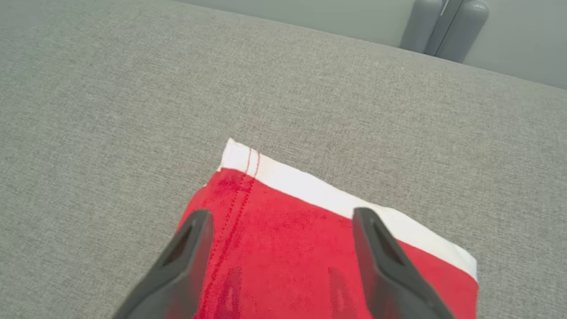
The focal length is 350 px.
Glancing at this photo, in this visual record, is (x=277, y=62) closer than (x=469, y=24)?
Yes

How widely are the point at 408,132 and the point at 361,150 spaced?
0.041 m

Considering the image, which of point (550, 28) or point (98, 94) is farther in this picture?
point (550, 28)

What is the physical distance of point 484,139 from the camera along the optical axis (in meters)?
0.273

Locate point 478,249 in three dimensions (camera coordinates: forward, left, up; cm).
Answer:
(22.6, -12.4, -5.7)

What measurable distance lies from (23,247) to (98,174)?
0.069m

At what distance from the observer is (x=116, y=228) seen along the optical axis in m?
0.231

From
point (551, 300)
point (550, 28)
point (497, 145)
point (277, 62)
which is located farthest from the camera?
point (550, 28)

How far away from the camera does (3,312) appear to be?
0.206m

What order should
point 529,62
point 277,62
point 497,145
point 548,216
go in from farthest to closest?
point 529,62
point 277,62
point 497,145
point 548,216

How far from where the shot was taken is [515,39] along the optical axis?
566mm

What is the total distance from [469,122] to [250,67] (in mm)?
181

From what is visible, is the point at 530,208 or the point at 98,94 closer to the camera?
the point at 530,208

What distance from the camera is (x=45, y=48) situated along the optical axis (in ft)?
1.050

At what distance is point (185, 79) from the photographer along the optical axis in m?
0.298

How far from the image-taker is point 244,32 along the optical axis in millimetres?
339

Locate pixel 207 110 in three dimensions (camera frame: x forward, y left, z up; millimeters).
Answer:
(281, 60, 38)

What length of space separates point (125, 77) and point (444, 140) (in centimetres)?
26.1

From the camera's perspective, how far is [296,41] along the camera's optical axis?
0.336 metres

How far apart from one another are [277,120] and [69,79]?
183 mm

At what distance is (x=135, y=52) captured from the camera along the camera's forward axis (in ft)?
1.039

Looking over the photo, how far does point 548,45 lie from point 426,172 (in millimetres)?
460

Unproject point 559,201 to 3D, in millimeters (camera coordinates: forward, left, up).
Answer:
(245, -190, -29)
